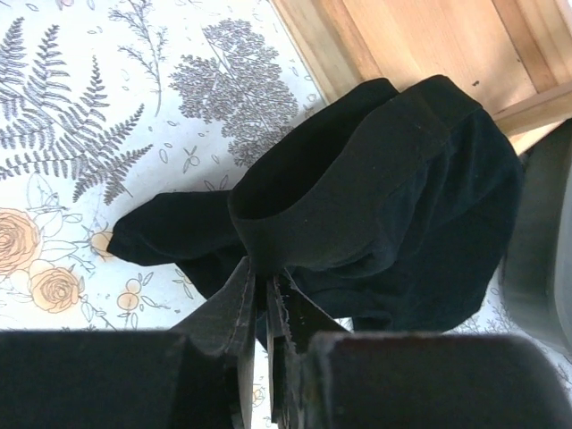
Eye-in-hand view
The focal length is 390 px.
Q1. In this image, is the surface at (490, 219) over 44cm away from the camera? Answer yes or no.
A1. no

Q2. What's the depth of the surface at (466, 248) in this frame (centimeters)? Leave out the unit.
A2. 30.4

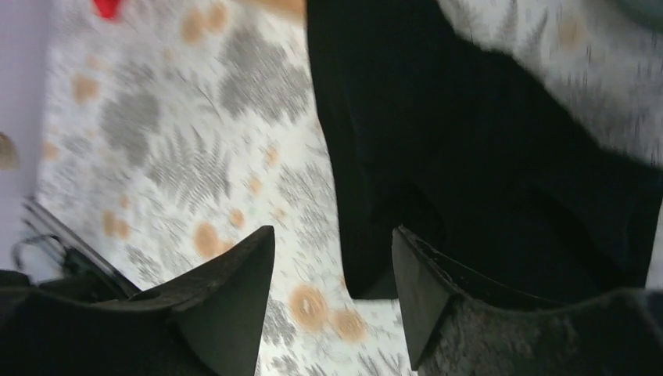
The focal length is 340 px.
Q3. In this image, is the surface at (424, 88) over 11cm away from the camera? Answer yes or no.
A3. yes

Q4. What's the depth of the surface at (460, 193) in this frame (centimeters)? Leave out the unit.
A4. 19.2

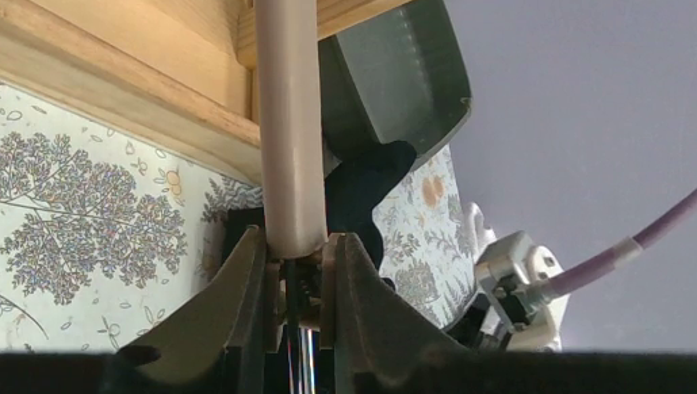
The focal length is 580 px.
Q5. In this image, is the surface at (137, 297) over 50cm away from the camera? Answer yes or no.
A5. no

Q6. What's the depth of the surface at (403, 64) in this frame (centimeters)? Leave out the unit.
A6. 77.3

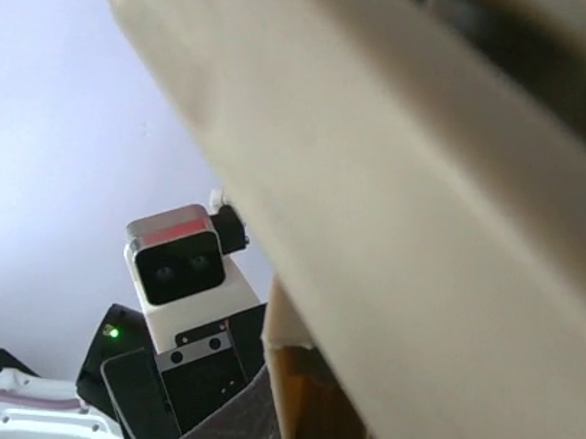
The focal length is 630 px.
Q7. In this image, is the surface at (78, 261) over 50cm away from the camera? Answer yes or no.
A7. yes

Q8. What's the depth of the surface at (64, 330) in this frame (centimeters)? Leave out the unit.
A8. 89.3

